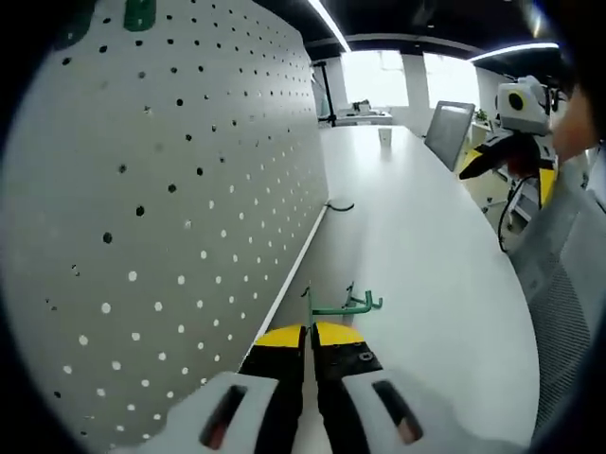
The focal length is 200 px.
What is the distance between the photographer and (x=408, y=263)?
253 mm

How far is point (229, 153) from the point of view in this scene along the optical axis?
5.71 inches

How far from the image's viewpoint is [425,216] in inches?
13.14

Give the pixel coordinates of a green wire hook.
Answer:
(343, 311)

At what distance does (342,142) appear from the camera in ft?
3.298

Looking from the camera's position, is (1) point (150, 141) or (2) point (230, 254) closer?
(1) point (150, 141)

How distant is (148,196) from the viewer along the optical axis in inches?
3.33

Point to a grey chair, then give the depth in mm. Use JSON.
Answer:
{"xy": [447, 128], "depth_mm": 713}

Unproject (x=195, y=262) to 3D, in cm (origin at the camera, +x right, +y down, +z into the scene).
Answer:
(-7.5, 2.1, 12.2)

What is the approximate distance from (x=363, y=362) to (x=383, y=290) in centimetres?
18.2

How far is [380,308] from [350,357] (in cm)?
16.1

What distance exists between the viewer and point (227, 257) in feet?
0.504

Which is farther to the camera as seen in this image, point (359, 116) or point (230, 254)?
point (359, 116)

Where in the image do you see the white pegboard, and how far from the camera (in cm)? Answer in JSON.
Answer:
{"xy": [189, 188], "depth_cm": 11.3}

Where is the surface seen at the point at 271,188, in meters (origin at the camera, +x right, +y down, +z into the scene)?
(-0.037, -0.046, 0.211)

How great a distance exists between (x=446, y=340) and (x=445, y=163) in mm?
863

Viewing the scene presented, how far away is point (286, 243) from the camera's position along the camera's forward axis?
0.253 m

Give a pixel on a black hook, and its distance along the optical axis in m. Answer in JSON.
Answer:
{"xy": [336, 209], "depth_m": 0.403}

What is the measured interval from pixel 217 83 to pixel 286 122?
125 mm

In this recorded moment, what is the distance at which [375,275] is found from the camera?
0.248m

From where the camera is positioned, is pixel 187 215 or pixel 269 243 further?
pixel 269 243
